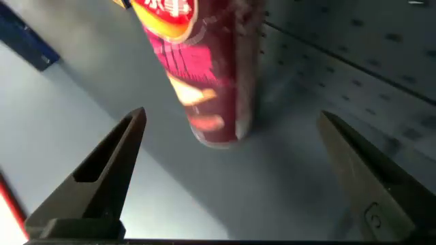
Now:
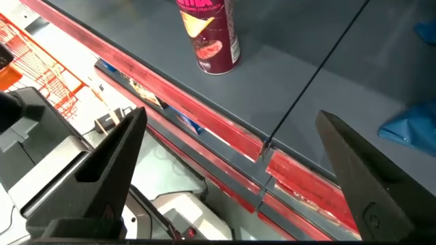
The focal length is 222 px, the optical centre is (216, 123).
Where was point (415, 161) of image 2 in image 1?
out of view
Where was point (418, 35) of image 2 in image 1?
out of view
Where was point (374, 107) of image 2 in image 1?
out of view
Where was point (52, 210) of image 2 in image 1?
on the gripper
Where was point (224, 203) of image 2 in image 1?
out of view
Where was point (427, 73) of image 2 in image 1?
out of view
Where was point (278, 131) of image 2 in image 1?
out of view
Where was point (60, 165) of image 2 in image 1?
out of view
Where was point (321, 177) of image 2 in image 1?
out of view
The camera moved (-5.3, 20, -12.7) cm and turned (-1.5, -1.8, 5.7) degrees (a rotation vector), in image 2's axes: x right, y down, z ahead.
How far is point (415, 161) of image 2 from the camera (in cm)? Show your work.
Same point in image 1: out of view, so can't triangulate
Depth by eye ≈ 23.5 cm
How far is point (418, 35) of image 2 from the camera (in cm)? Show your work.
Same point in image 1: out of view, so can't triangulate
Depth by eye ≈ 30.1 cm
